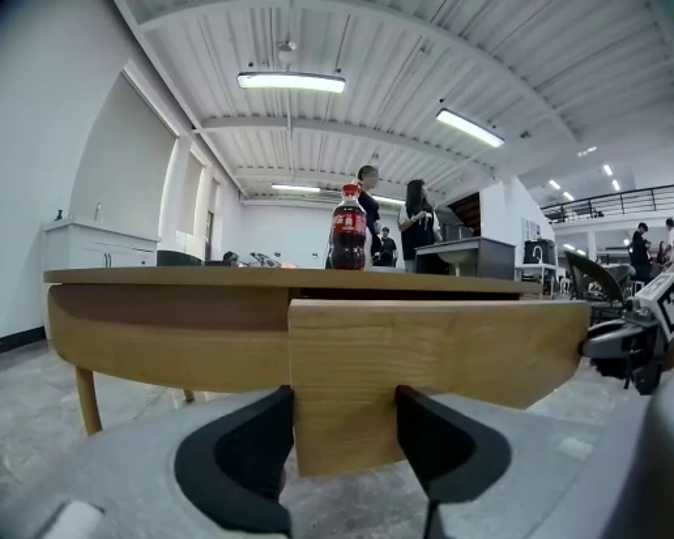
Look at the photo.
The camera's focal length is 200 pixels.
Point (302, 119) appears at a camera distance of 2.74m.
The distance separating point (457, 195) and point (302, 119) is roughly 3.92m.
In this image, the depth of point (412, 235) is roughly 1.99m.
